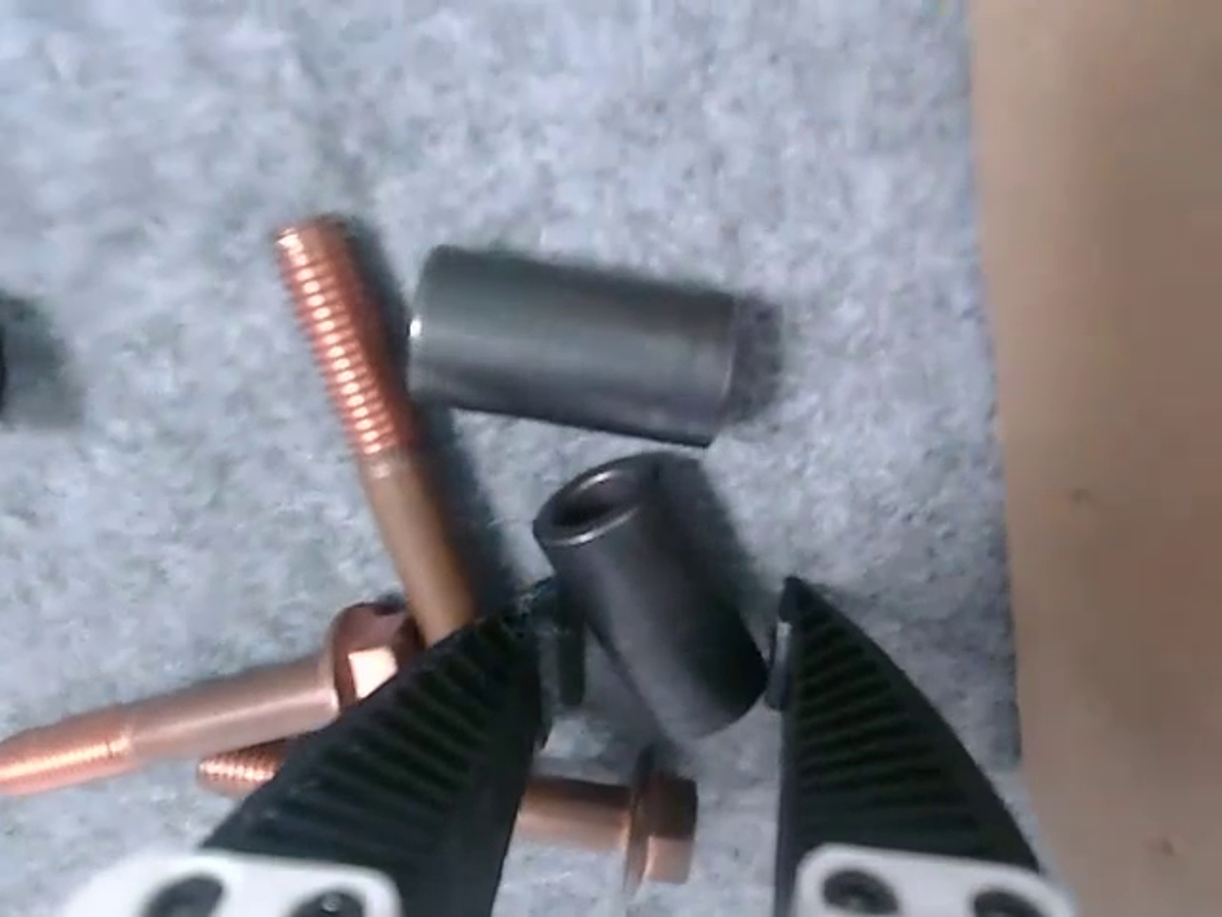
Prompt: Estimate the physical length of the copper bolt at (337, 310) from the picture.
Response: 2.0 inches

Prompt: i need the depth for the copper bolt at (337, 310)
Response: 3.8 inches

